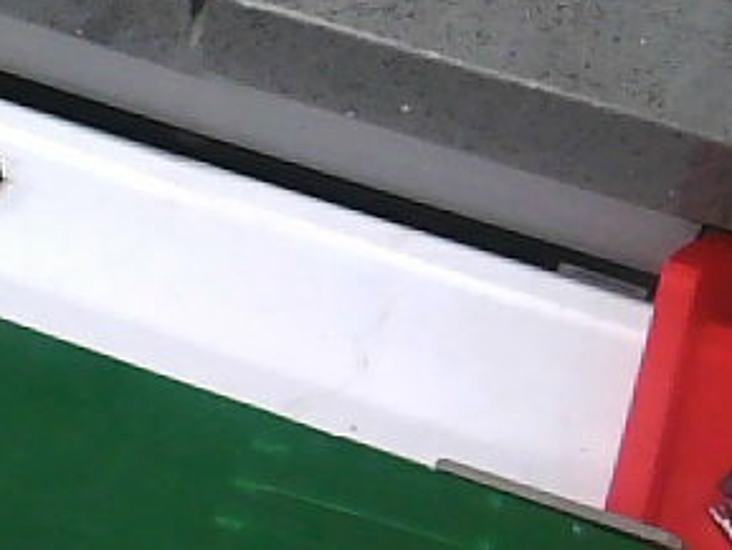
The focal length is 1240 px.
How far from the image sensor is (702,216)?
50.4 centimetres

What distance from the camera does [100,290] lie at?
511mm

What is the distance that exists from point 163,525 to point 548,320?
0.229m

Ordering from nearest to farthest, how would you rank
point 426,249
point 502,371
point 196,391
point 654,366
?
point 196,391
point 654,366
point 502,371
point 426,249

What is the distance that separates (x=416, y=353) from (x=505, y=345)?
0.125 ft

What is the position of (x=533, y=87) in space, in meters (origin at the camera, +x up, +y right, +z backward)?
(0.070, 0.062, -0.490)

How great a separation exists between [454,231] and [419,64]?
0.344ft

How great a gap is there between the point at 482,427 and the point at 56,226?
0.201 metres

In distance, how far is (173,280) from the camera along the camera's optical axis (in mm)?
521

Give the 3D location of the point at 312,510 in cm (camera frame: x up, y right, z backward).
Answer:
(-7.1, -1.6, -37.2)

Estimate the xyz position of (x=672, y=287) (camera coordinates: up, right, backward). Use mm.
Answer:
(-6, 120, -516)

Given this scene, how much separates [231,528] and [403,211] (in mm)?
255

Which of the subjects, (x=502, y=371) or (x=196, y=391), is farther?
(x=502, y=371)

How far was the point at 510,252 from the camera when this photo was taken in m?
0.567

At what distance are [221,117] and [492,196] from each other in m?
0.125

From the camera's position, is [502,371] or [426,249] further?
[426,249]

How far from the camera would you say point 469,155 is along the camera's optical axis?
1.771 feet

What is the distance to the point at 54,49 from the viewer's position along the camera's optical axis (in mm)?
565

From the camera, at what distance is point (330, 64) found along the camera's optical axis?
0.510 m

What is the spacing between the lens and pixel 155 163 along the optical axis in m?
0.571

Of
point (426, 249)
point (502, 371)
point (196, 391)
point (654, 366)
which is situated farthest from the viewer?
point (426, 249)

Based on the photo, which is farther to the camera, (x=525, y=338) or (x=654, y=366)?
(x=525, y=338)

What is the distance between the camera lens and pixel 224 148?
0.591m
